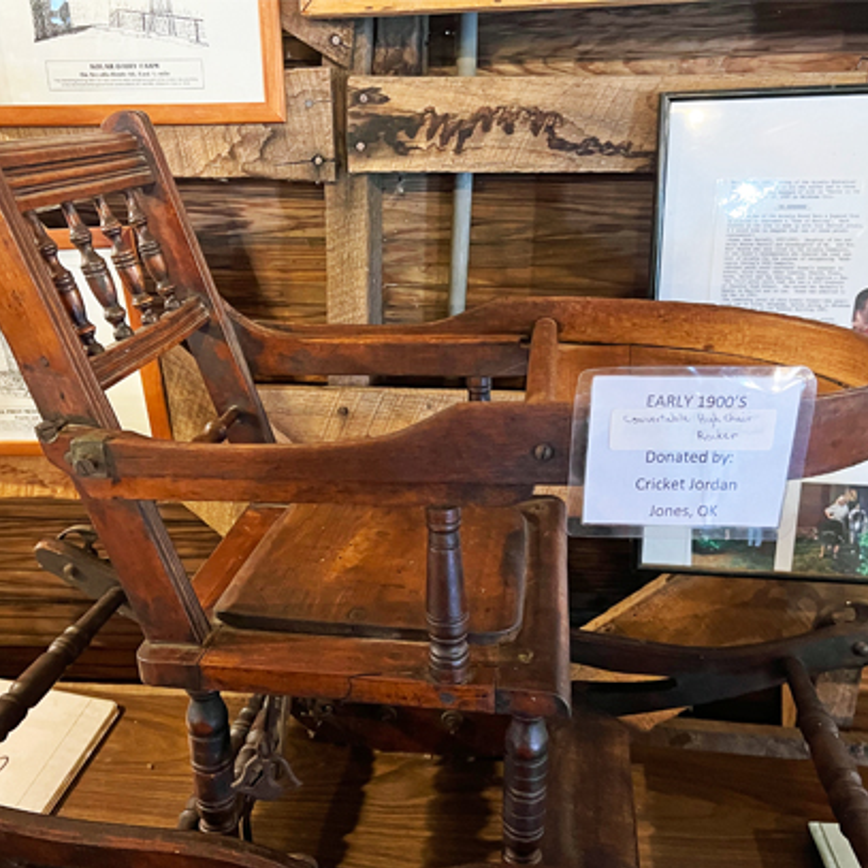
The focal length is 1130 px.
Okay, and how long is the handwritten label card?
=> 13.7 centimeters, roughly.
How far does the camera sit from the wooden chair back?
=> Estimated at 75.6 centimeters.
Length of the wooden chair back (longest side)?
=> It's 37.1 centimeters long.
